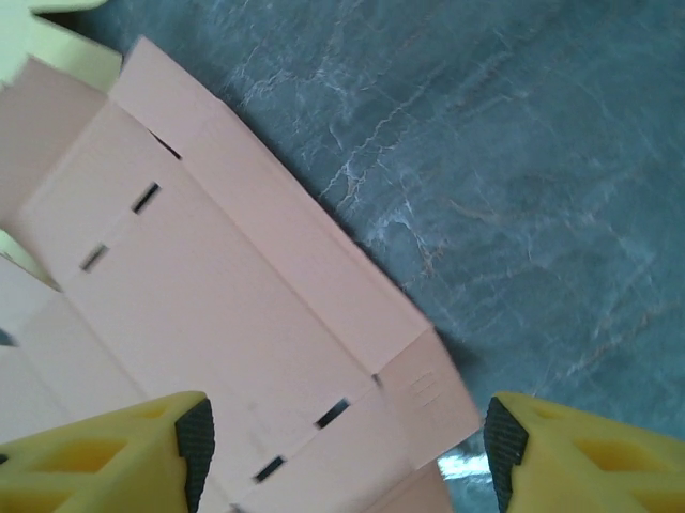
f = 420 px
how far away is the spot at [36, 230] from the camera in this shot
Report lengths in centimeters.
24.2

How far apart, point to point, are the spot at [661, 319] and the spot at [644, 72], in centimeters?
8.5

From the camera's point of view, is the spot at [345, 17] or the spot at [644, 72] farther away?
spot at [345, 17]

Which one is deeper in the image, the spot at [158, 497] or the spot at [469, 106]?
spot at [469, 106]

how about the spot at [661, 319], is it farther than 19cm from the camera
no

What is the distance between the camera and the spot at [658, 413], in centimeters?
14.9

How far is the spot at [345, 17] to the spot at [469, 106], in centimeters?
6.7

